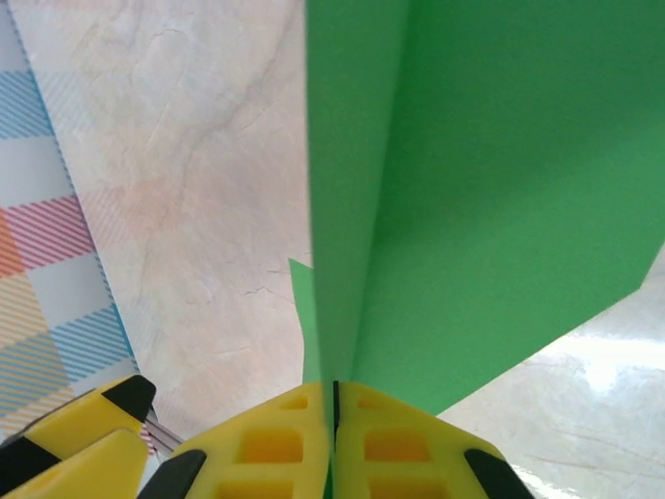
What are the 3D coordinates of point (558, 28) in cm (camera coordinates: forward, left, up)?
(13.4, -7.7, 7.4)

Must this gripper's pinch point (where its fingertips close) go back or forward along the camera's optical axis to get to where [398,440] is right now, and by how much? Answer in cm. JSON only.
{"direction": "back", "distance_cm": 2.2}

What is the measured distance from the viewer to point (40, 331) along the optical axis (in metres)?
0.542

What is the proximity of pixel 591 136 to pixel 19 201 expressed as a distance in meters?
0.627

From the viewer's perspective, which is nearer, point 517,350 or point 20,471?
point 517,350

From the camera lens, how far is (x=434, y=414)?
0.736 feet

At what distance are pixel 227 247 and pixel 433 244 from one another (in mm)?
184

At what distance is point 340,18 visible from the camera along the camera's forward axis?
188 millimetres

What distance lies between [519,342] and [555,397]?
28mm

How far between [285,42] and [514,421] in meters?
0.224

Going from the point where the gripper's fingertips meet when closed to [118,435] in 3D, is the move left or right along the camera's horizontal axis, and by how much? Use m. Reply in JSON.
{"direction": "left", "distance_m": 0.081}

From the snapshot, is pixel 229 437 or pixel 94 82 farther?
pixel 94 82

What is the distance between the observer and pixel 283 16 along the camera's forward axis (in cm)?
21.2

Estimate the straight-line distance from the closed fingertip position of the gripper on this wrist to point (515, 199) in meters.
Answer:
0.114

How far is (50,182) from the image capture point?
549 millimetres

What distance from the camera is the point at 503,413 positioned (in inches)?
7.74

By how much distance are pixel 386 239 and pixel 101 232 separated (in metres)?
0.448

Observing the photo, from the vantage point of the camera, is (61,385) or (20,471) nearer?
(20,471)

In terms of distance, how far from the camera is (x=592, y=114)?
0.136 meters

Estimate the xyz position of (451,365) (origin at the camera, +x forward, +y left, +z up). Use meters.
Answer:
(0.205, -0.062, -0.058)

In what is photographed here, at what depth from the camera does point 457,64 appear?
0.523 feet

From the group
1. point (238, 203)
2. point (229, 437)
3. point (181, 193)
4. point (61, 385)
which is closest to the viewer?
point (229, 437)

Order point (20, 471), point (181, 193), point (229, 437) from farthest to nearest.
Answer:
1. point (181, 193)
2. point (20, 471)
3. point (229, 437)

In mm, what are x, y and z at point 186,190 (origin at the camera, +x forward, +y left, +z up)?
(337, 117, 50)

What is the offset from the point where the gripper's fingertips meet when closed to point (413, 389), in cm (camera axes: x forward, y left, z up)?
(13.2, -4.6, -4.1)

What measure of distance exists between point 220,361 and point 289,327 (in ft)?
0.436

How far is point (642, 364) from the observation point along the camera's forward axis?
0.150 meters
